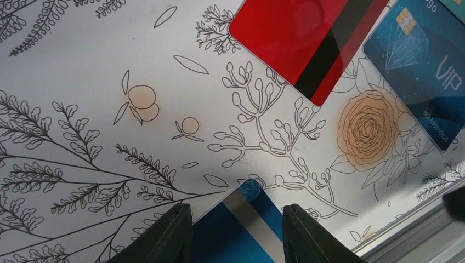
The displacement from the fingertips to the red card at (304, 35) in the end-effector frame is 0.03m to the right, 0.07m up and 0.04m forward.
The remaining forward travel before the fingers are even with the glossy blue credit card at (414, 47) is 0.05m.
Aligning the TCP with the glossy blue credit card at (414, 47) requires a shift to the right.
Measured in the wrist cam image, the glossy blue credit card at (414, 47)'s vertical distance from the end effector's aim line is 0.06m up.
